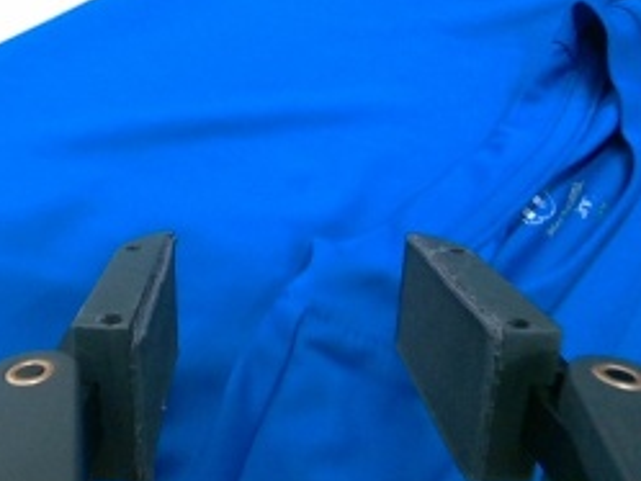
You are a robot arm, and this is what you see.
quick q: the spot at (x=400, y=243) under 30 centimetres from the cam?
yes
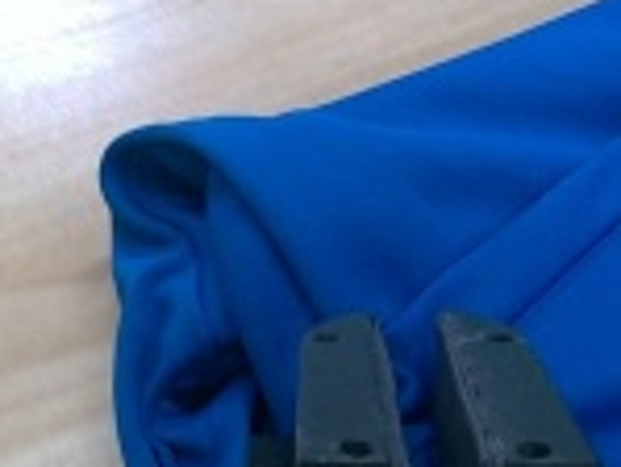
quick q: the spot at (x=218, y=373) under 8 centimetres from the cam?
no
